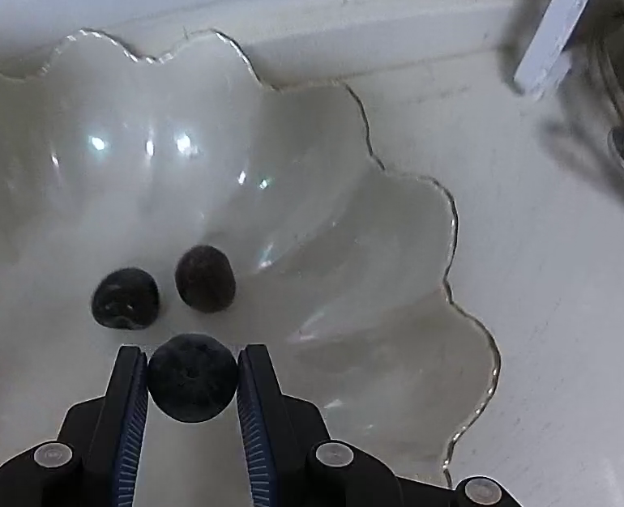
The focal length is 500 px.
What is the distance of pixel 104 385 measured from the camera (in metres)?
0.20

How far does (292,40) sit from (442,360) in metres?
0.19

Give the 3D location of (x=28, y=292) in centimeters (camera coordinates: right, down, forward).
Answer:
(-13.4, 2.0, 21.1)

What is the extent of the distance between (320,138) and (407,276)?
0.224 feet

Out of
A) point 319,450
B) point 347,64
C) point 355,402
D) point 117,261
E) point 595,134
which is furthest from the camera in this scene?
point 595,134

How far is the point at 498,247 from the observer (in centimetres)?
26.7

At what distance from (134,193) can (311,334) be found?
4.30 inches

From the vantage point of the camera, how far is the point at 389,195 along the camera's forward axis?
198 millimetres

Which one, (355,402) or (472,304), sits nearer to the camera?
(355,402)

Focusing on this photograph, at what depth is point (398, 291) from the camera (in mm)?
193

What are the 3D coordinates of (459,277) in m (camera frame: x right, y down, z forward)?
(0.078, 0.013, 0.255)

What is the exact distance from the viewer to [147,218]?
232mm

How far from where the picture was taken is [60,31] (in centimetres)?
20.6

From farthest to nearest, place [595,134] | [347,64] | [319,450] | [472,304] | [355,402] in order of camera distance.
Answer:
[595,134]
[347,64]
[472,304]
[355,402]
[319,450]

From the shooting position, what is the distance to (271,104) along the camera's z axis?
0.21 m

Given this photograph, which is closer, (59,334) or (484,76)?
(59,334)

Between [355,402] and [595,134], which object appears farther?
[595,134]

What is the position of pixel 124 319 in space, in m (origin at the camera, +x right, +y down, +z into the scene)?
(-0.076, 0.028, 0.195)

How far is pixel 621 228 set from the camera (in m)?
0.29

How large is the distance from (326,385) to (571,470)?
14.6 centimetres

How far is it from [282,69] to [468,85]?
134 mm

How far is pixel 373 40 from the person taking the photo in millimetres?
285

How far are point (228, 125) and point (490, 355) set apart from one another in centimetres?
14.6
